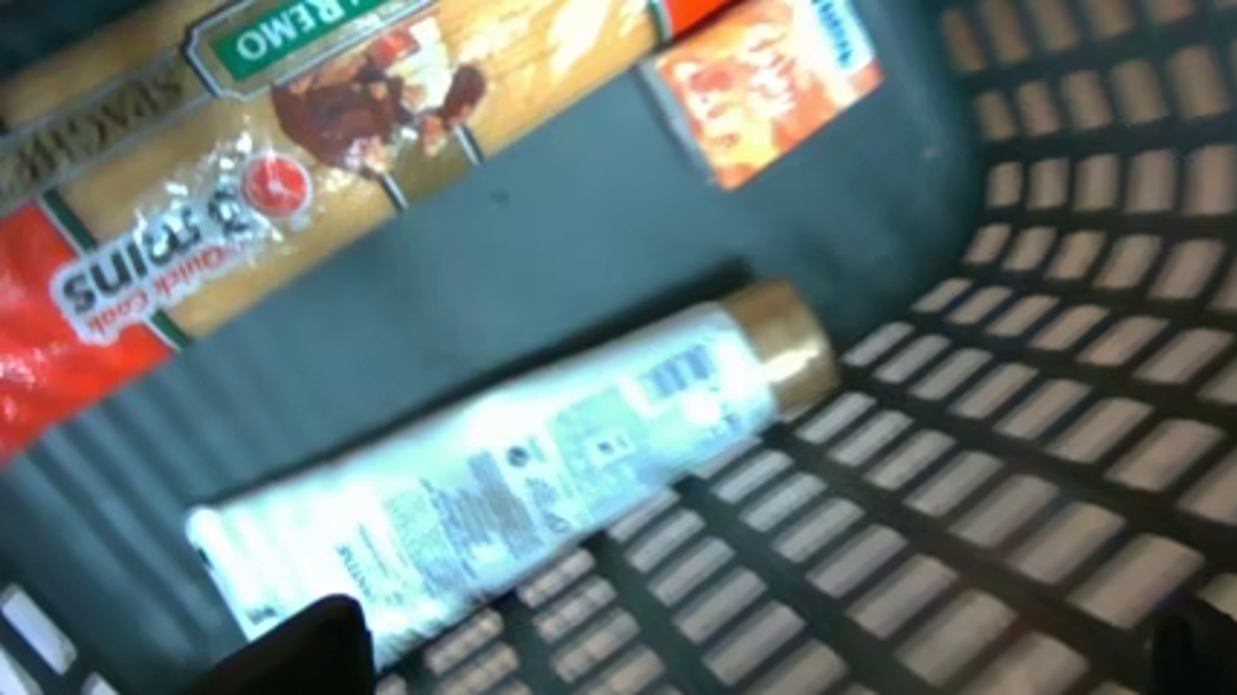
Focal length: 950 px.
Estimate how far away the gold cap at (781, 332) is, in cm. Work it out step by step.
Actual size ≈ 4.7 cm
Edge pixels: (754, 283), (818, 401)
Apparent size = √((818 - 754)² + (401 - 283)²) = 134 px
Depth = focal length · actual size / apparent size = 950 · 4.7 / 134 = 33.3 cm
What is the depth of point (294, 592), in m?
0.30
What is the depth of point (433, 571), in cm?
30.6
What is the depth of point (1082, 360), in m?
0.29
